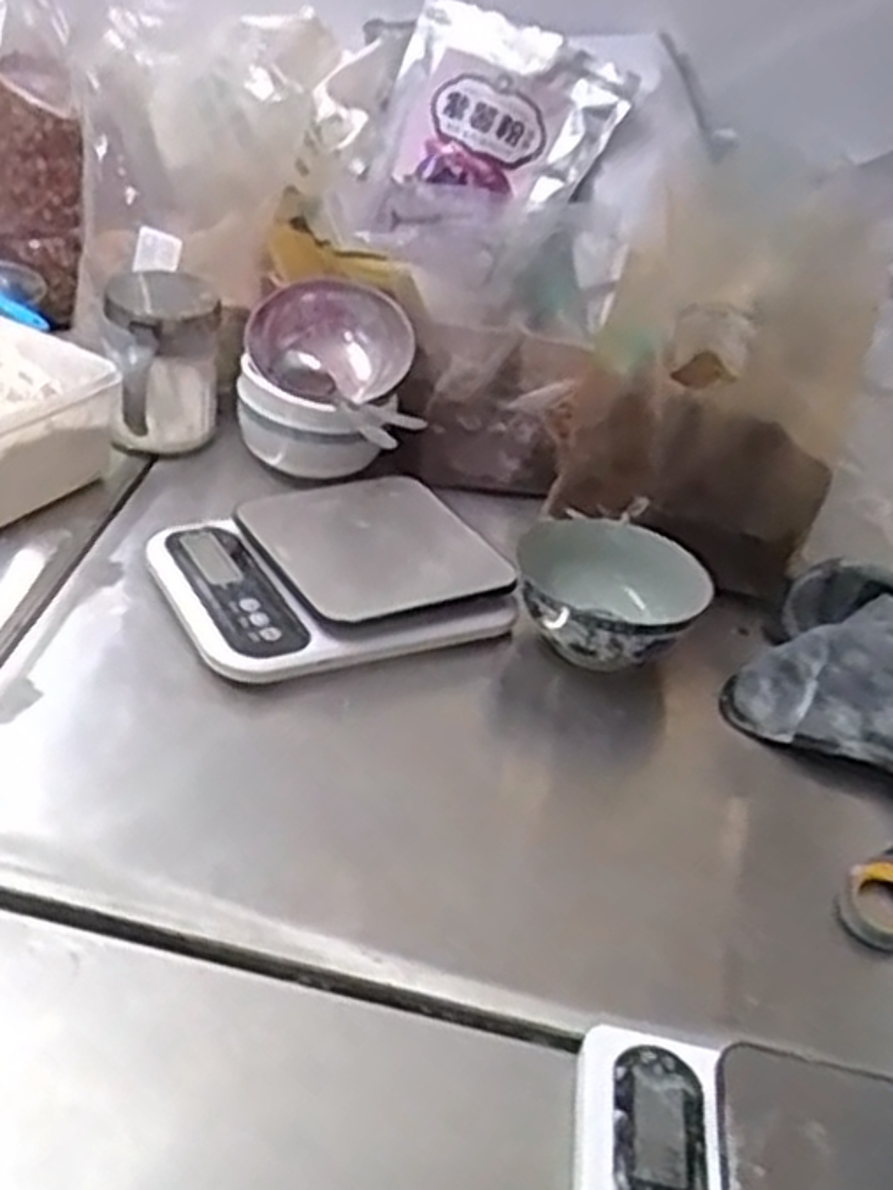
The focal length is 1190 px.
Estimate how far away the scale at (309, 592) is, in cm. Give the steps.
Endpoints: (178, 623), (505, 557)
Physical size ≈ 20.4 cm
Size in the image = √((505 - 178)² + (623 - 557)²) = 334 px
Distance = focal length · physical size / size in the image = 1190 · 20.4 / 334 = 72.7 cm
